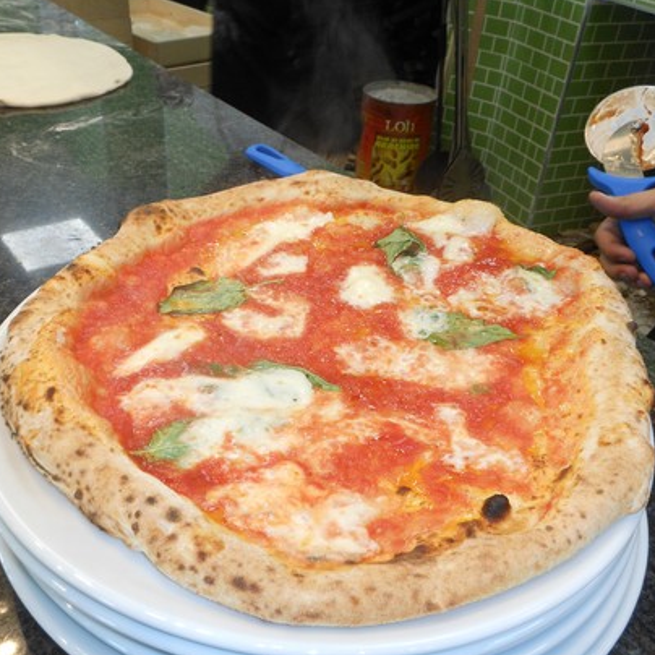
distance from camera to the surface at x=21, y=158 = 947mm
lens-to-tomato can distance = 1504mm
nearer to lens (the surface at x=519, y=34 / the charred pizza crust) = The charred pizza crust
